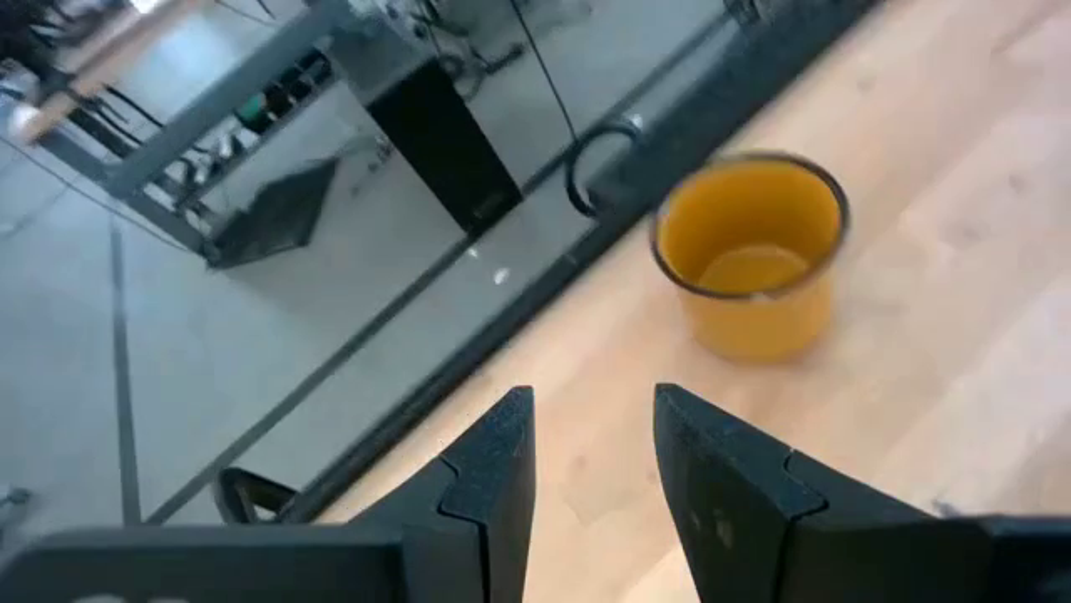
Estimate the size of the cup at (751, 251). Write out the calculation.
Real size ≈ 13.8 cm
Opposite edges: (751, 154), (751, 360)
Apparent size = 360 - 154 = 206 px
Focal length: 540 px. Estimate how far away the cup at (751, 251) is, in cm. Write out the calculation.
Distance from the camera = focal length × real size / apparent size = 540 × 13.8 / 206 = 36.2 cm
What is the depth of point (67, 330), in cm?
271.0
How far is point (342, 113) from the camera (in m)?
2.816
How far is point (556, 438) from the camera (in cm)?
41.6
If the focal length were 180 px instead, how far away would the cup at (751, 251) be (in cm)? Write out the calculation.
Distance from the camera = focal length × real size / apparent size = 180 × 13.8 / 206 = 12.1 cm
